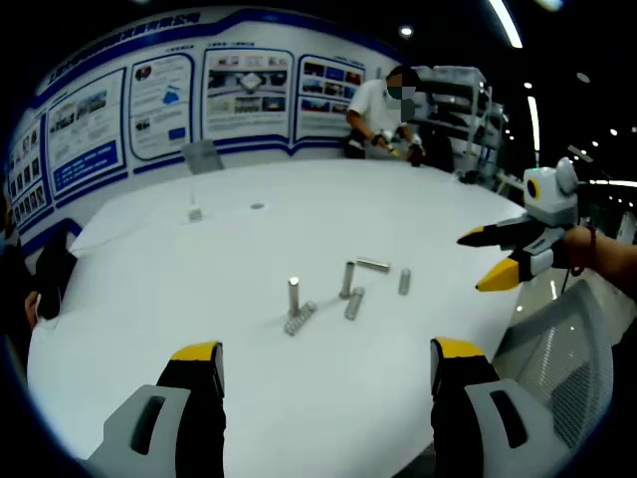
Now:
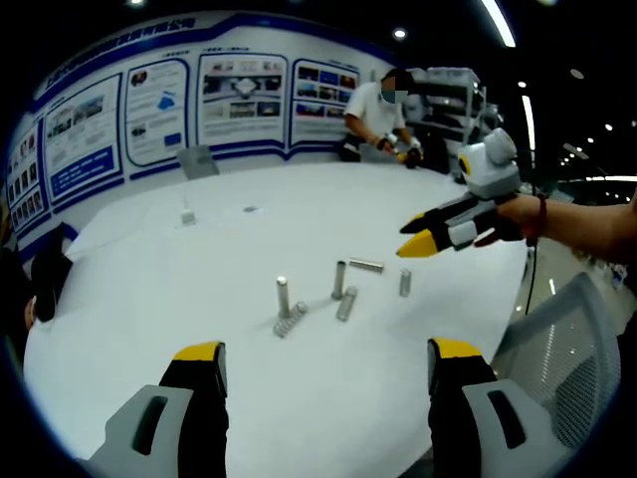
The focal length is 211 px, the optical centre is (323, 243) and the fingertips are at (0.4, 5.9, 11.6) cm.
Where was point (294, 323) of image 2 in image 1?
[304, 321]
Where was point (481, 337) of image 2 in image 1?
[482, 336]
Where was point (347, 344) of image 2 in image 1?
[354, 342]
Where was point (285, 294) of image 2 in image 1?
[295, 293]
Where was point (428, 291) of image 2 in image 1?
[431, 290]
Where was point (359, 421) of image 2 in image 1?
[364, 418]
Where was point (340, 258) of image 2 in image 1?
[349, 259]
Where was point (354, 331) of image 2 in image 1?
[361, 329]
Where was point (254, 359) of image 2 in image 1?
[264, 357]
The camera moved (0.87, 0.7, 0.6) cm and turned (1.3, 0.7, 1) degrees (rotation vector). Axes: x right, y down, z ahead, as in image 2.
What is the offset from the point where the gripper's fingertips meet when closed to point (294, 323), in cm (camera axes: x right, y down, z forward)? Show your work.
Same point in image 1: (304, 321)
Lens distortion: small
Without the rotation = (304, 321) rotated by (-1.3, -0.7, -1) degrees = (303, 327)
Parallax in x = 303 - 294 = 9 px, too small to triangulate
Estimated depth ~ 24.5 cm
Right of the camera ~ -3.5 cm
Down from the camera ~ 9.7 cm
From the fingertips = (right, down, depth) - fingertips = (-3.5, 9.7, 24.5) - (0.4, 5.9, 11.6) = (-3.9, 3.8, 12.9) cm
Between the fingers? no
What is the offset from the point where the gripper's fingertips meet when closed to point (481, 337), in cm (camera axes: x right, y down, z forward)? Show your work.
Same point in image 1: (482, 336)
Lens distortion: too large to triangulate
Estimated depth ~ 21.5 cm
Right of the camera ~ 22.4 cm
Down from the camera ~ 13.2 cm
From the fingertips = (right, down, depth) - fingertips = (22.4, 13.2, 21.5) - (0.4, 5.9, 11.6) = (22.0, 7.3, 9.9) cm
Between the fingers? no
